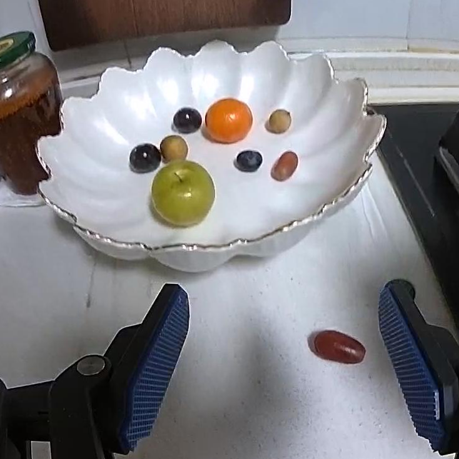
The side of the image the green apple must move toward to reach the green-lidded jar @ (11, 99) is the left.
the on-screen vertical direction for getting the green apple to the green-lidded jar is up
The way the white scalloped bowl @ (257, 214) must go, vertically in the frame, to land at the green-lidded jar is up.
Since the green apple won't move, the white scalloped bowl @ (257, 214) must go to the left in the image to meet it.
